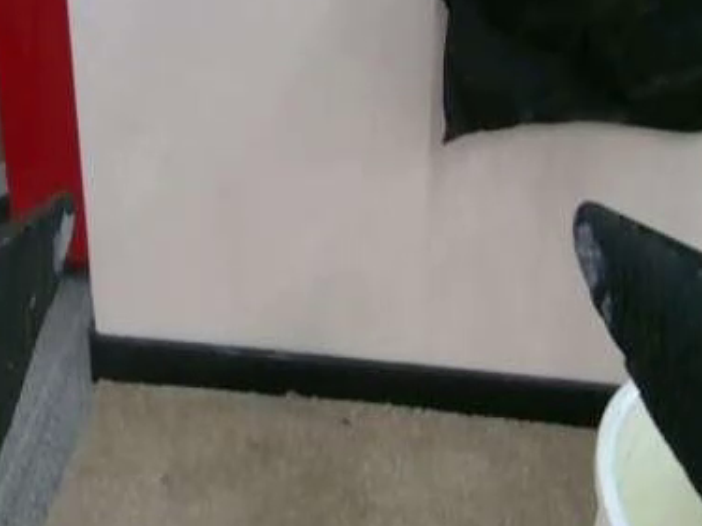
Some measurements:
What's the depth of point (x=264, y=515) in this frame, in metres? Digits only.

0.686

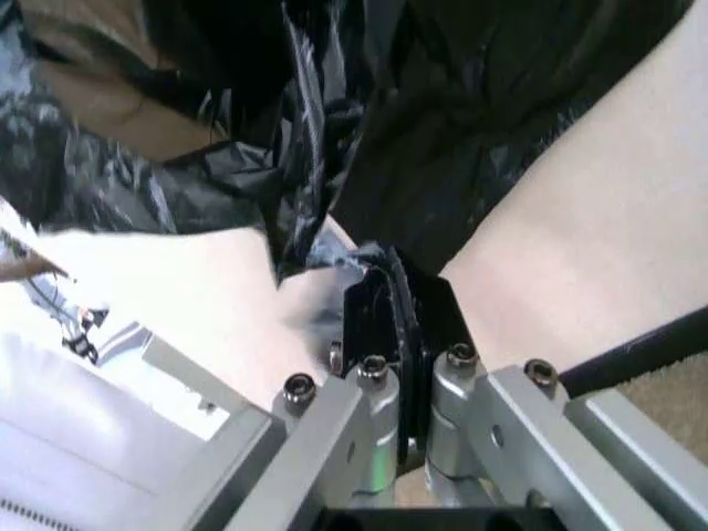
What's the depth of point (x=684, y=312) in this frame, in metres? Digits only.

0.404

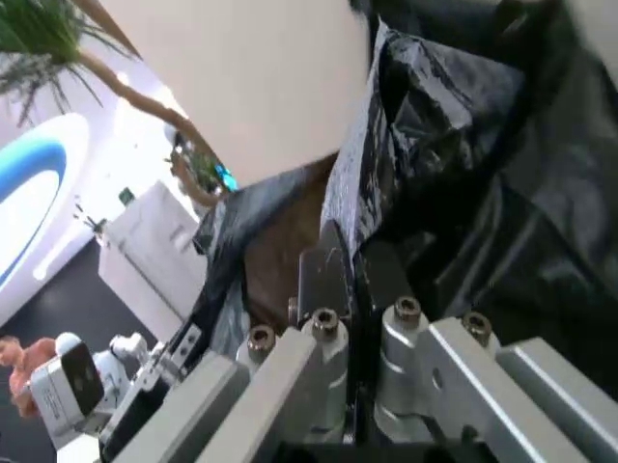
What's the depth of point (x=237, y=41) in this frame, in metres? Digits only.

0.595

